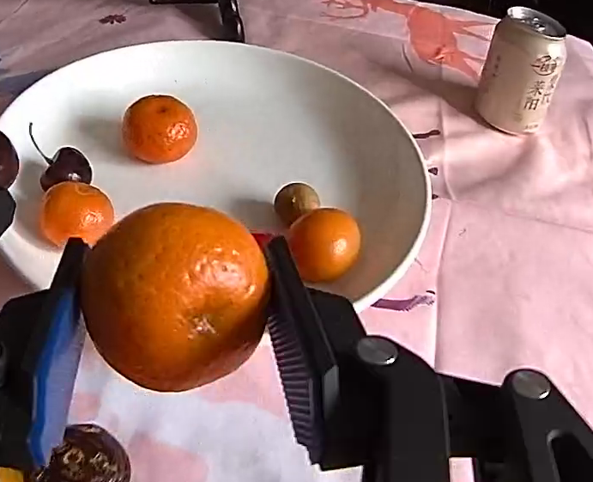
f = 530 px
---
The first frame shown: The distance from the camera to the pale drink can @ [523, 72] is 37 centimetres.
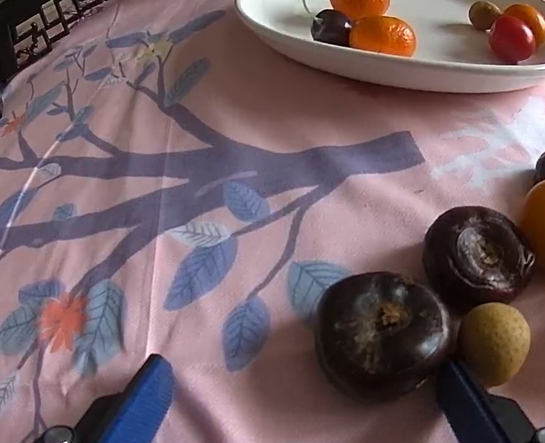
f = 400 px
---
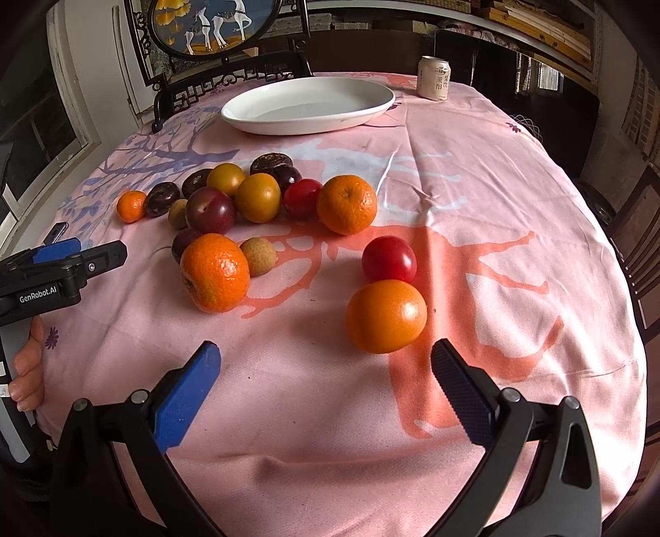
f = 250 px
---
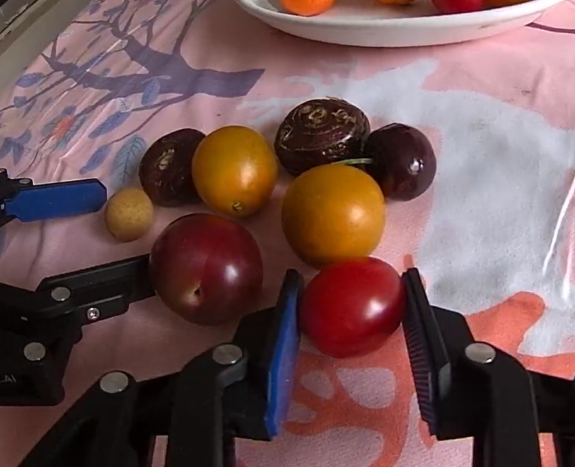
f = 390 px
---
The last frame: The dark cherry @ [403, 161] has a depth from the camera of 13 centimetres.
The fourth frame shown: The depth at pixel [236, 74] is 22 centimetres.
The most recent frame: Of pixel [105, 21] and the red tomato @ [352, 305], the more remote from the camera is pixel [105, 21].
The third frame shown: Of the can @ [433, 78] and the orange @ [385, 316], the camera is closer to the orange.
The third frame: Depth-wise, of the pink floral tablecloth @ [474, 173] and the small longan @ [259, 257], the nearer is the small longan.
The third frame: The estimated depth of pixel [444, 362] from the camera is 9 centimetres.
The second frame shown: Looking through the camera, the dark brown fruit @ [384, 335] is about 10 centimetres away.
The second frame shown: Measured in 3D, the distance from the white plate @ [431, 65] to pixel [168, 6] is 34 centimetres.
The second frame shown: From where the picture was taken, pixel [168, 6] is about 39 centimetres away.
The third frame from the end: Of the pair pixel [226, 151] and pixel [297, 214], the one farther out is pixel [226, 151].
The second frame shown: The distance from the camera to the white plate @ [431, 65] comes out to 17 centimetres.
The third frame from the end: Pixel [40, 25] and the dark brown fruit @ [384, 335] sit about 45 centimetres from each other.
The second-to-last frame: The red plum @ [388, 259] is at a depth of 13 centimetres.
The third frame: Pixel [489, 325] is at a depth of 12 centimetres.
